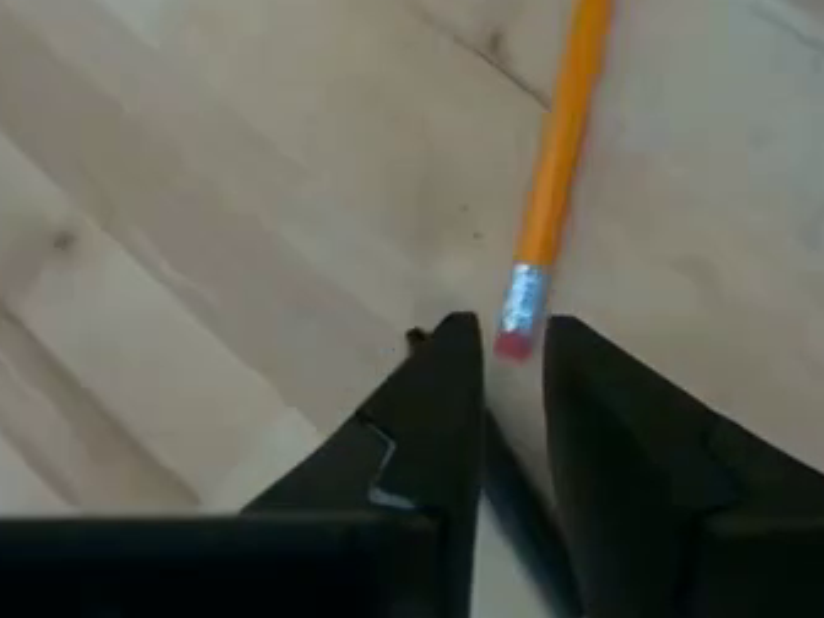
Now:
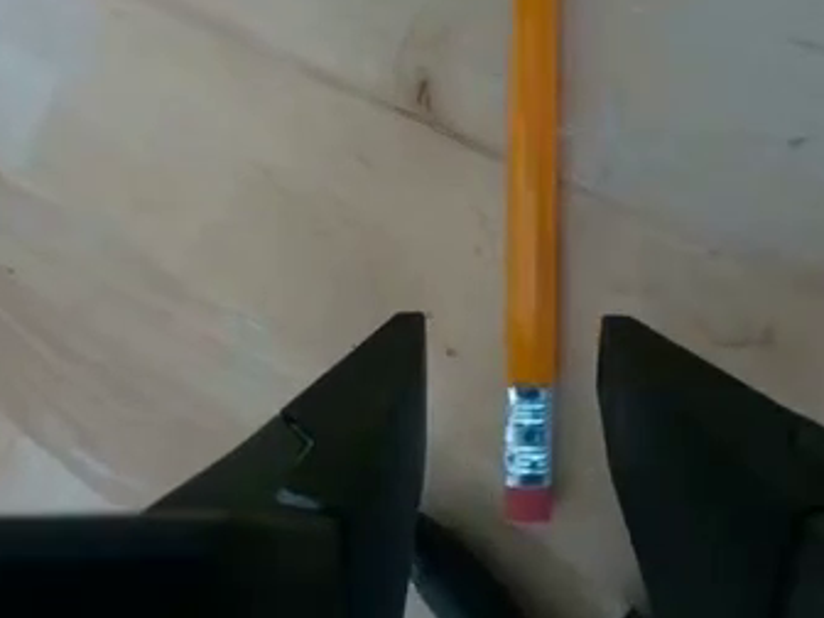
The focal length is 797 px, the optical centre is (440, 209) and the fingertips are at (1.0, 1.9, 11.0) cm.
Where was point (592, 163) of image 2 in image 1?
[612, 121]
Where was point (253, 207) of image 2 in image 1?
[344, 101]
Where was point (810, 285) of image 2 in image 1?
[745, 242]
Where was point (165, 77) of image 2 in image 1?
out of view
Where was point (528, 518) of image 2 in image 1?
[510, 357]
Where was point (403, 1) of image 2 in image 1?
out of view
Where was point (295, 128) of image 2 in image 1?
[390, 49]
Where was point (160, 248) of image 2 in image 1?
[259, 118]
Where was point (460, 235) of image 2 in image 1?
[500, 157]
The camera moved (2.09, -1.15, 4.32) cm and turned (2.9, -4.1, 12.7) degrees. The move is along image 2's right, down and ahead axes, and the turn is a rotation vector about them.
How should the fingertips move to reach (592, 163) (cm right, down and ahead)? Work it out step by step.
Match in image 1: (612, 121)
Lens distortion: small
Corrected for the turn = (612, 121) rotated by (-2.9, 4.1, -12.7) degrees = (652, 118)
Shift in x = 652 - 592 = 60 px
Pixels from centre = 652 - 440 = 212 px
Depth = (focal length * move right - pixels from centre * move ahead) / shift = (797 * 2.09 - 212 * 4.32) / 60 = (1665.73 - 915.84) / 60 = 749.89 / 60 = 12.5 cm
Right of the camera = (x - centre x) * depth / focal length = (592 - 440) * 12.5 / 797 = 2.4 cm
Down from the camera = (y - centre y) * depth / focal length = (163 - 209) * 12.5 / 797 = -0.7 cm
From the fingertips = (right, down, depth) - fingertips = (2.4, -0.7, 12.5) - (1.0, 1.9, 11.0) = (1.4, -2.6, 1.5) cm
Between the fingers? no
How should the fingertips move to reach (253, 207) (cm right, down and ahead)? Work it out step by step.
Match in image 1: (344, 101)
Lens distortion: small
Corrected for the turn = (344, 101) rotated by (-2.9, 4.1, -12.7) degrees = (385, 159)
Shift in x = 385 - 253 = 132 px
Pixels from centre = 385 - 440 = -55 px
Depth = (focal length * move right - pixels from centre * move ahead) / shift = (797 * 2.09 - (-55) * 4.32) / 132 = (1665.73 - (-237.6)) / 132 = 1903.33 / 132 = 14.4 cm
Right of the camera = (x - centre x) * depth / focal length = (253 - 440) * 14.4 / 797 = -3.4 cm
Down from the camera = (y - centre y) * depth / focal length = (207 - 209) * 14.4 / 797 = 0.0 cm
From the fingertips = (right, down, depth) - fingertips = (-3.4, 0.0, 14.4) - (1.0, 1.9, 11.0) = (-4.4, -1.9, 3.4) cm
Between the fingers? no
